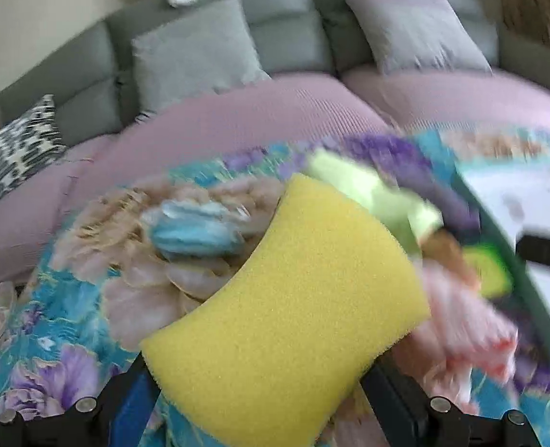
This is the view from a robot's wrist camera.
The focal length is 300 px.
> Give the pixel coordinates of a yellow sponge.
(286, 316)
> What's farther from the viewpoint: the point at (72, 336) or the point at (40, 240)?
the point at (40, 240)
> What's the range from the camera to the point at (448, 90)?
57.0 cm
